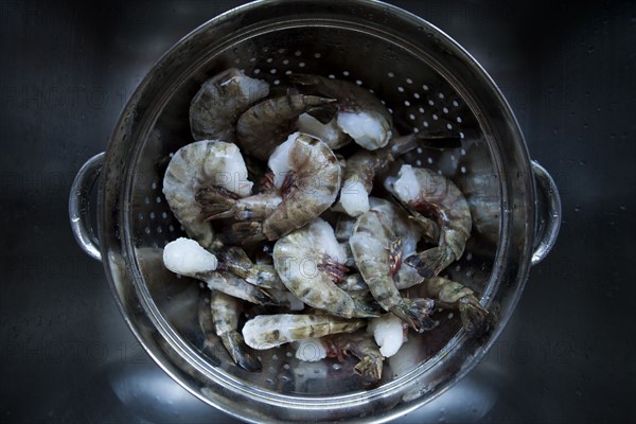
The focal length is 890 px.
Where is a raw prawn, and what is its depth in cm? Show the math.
Position in the image: (386, 261)
Edges: (371, 207), (416, 330)
Apparent size = sqrt((416 - 371)^2 + (330 - 207)^2) = 131 px
Actual size ≈ 7.5 cm
Distance = focal length * actual size / apparent size = 890 * 7.5 / 131 = 51.0 cm
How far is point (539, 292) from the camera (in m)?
0.59
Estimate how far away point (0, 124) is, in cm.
56.6
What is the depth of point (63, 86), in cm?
58.3
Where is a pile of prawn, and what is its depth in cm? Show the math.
Position in the image: (313, 222)
Edges: (192, 117), (478, 336)
Apparent size = sqrt((478 - 192)^2 + (336 - 117)^2) = 360 px
Actual size ≈ 20.9 cm
Distance = focal length * actual size / apparent size = 890 * 20.9 / 360 = 51.7 cm
